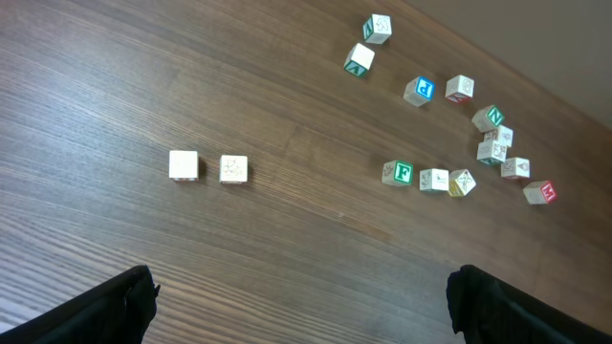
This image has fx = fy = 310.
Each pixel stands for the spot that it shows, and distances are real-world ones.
Straight-line distance, the spot at pixel (564, 208) to the spot at pixel (346, 311)?
18.3 in
Are the camera and the spot at pixel (219, 40) less than 20 in apart? Write 1 for yes and 0 for no.
1
What's the distance to the spot at pixel (185, 169) from the camera position?
13.6 in
How much is the distance from the spot at pixel (219, 40) to the spot at pixel (185, 169)?
7.2 in
How far back from the lens is the spot at pixel (121, 191)?
13.7 in
Checking: how far is the spot at pixel (564, 311) from my camera right now?
20.9 in
Guess how far the spot at pixel (564, 208) is from the lens.
22.3 in
